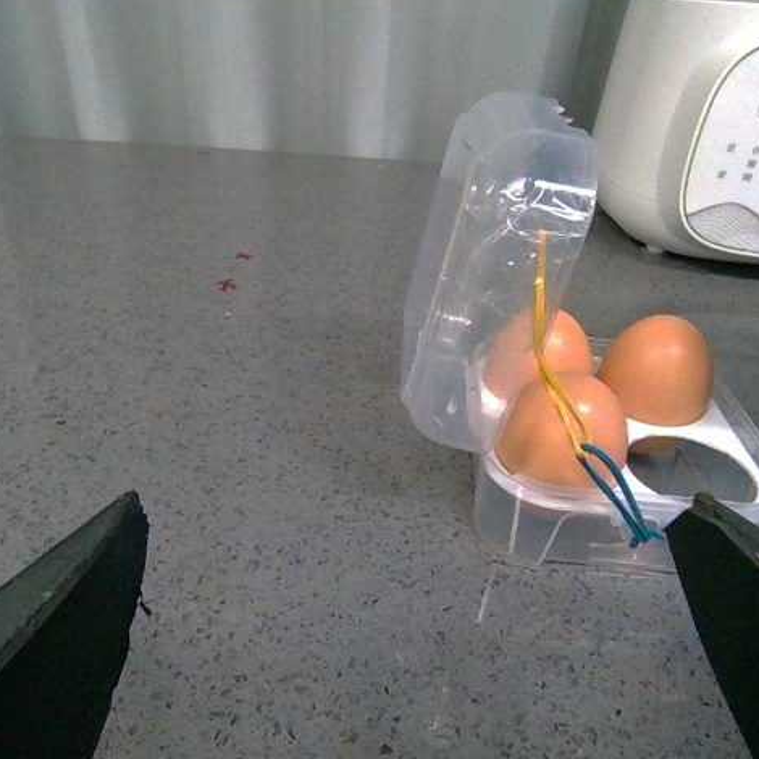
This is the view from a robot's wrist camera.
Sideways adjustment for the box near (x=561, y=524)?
5.9 cm to the right.
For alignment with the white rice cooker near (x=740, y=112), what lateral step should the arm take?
23.3 cm to the right.
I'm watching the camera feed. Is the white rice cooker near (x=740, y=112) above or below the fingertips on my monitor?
Above.
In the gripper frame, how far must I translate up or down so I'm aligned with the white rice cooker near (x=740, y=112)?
1.6 cm up.
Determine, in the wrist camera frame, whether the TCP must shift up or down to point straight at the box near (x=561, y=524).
Down.
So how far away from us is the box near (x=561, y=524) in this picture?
20.9 cm.
